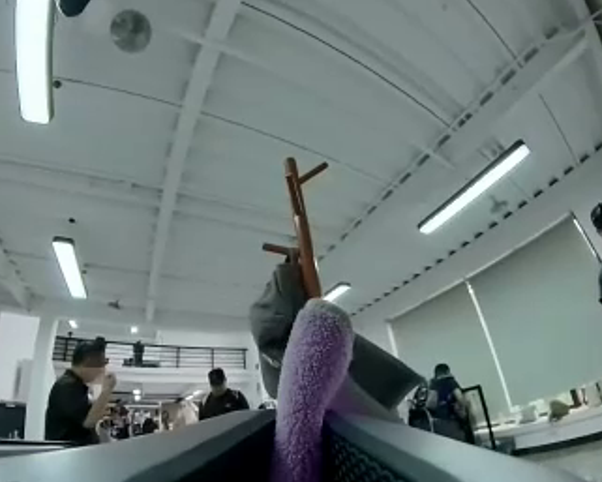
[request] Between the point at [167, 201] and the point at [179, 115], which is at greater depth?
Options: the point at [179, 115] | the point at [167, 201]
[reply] the point at [167, 201]
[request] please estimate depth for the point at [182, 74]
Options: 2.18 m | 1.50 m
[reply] 1.50 m
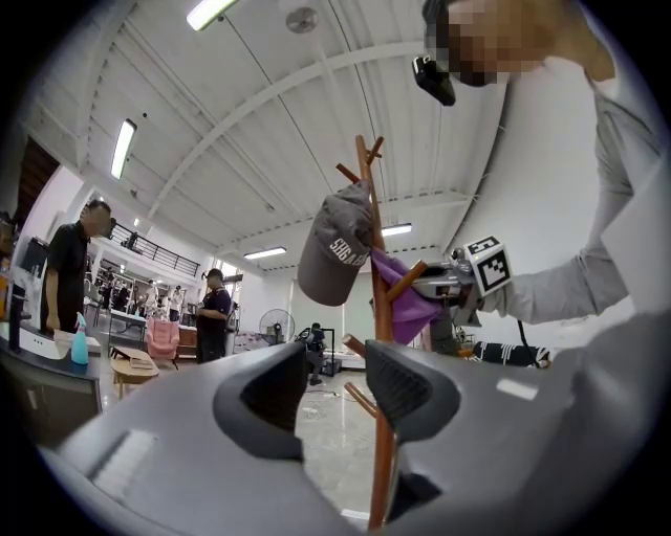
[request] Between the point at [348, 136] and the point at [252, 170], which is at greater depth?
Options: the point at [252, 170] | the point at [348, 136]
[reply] the point at [252, 170]
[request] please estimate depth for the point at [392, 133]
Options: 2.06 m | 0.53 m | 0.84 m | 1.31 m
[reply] 1.31 m
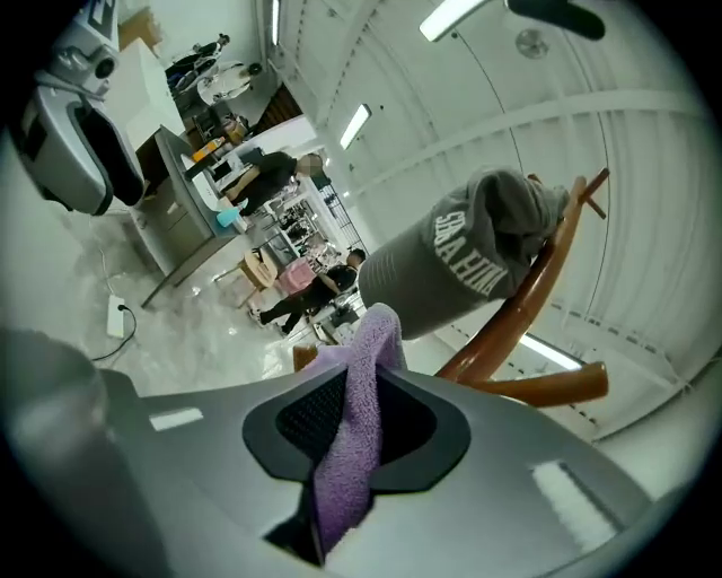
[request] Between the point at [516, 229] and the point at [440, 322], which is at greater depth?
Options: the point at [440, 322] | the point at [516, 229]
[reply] the point at [440, 322]
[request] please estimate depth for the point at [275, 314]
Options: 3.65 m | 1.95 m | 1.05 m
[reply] 1.95 m
